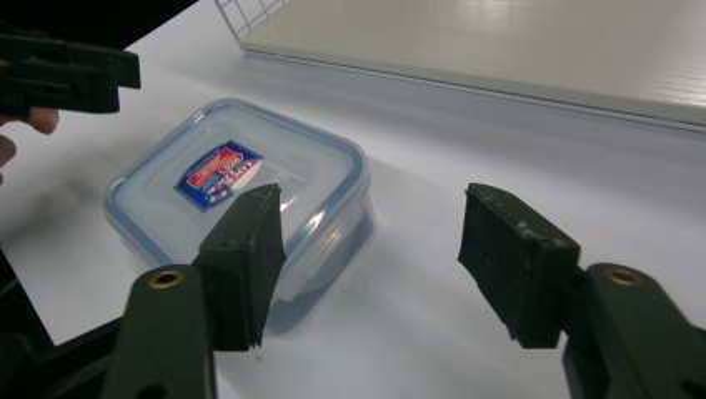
Need depth of the spot at 327,97 from the camera. Roughly is fine. Tell me briefly.
=> It's about 28 cm away.
What distance is the spot at 250,353 from the camera at? Roughly is fine. Tell me briefly.
=> It's about 17 cm away.
Which is nearer to us in this shot, the spot at 490,200 or the spot at 417,323? Tell me briefly.
=> I'd say the spot at 490,200.
